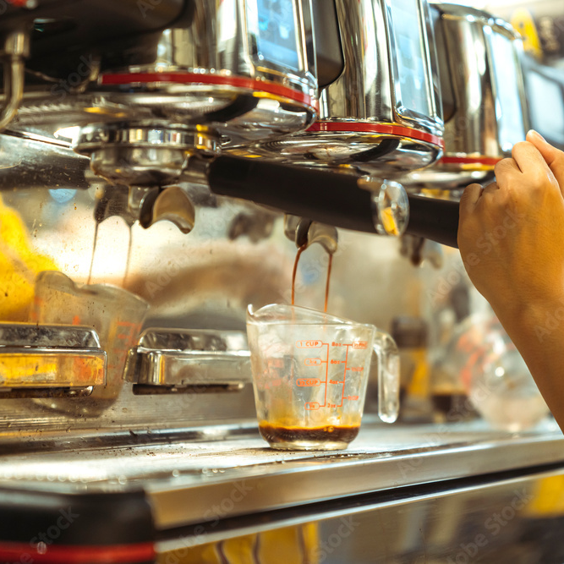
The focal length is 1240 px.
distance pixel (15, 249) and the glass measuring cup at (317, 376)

roughly 19.8 centimetres

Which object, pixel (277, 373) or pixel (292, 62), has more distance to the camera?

pixel (277, 373)

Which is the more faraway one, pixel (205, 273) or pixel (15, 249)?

pixel (205, 273)

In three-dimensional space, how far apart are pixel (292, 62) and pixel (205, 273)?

roughly 25.7 centimetres

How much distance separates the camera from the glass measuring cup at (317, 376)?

roughly 76.5 centimetres

